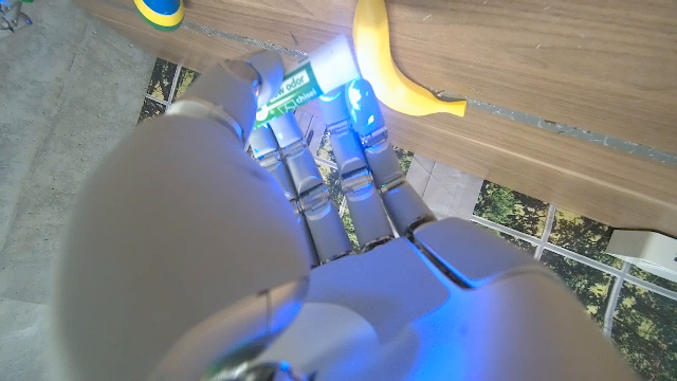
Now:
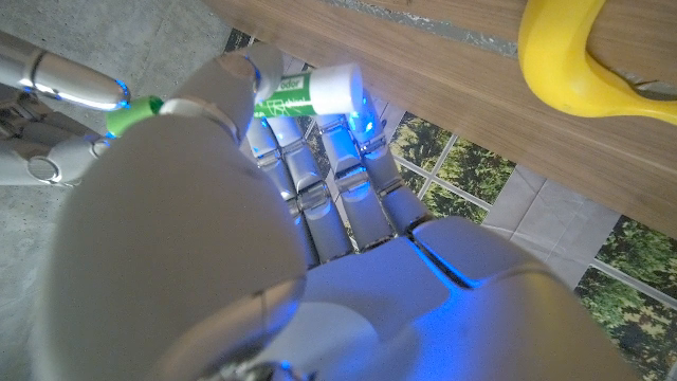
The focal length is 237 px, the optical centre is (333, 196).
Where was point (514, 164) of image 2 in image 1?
[412, 154]
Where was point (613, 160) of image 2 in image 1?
[457, 141]
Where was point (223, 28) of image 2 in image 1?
[147, 58]
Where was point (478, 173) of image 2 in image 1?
hidden
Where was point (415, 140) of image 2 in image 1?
hidden
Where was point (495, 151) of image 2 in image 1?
[398, 146]
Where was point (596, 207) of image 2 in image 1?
[468, 177]
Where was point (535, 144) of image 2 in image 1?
[416, 136]
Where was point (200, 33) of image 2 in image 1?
[121, 65]
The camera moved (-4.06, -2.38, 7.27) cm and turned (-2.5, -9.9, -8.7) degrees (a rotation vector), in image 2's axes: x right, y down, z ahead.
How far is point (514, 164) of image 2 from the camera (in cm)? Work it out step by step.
Match in image 1: (412, 154)
Lens distortion: small
Corrected for the turn = (412, 154) rotated by (2.5, 9.9, 8.7) degrees = (469, 156)
Shift in x = 469 - 514 = -45 px
Pixels from centre = 469 - 333 = 136 px
Depth = (focal length * move right - pixels from centre * move ahead) / shift = (237 * (-4.06) - 136 * 7.27) / (-45) = (-962.22 - 988.72) / (-45) = -1950.94 / (-45) = 43.4 cm
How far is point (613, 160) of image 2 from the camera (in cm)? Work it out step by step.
Match in image 1: (457, 141)
Lens distortion: small
Corrected for the turn = (457, 141) rotated by (2.5, 9.9, 8.7) degrees = (526, 148)
Shift in x = 526 - 613 = -87 px
Pixels from centre = 526 - 333 = 193 px
Depth = (focal length * move right - pixels from centre * move ahead) / shift = (237 * (-4.06) - 193 * 7.27) / (-87) = (-962.22 - 1403.11) / (-87) = -2365.33 / (-87) = 27.2 cm
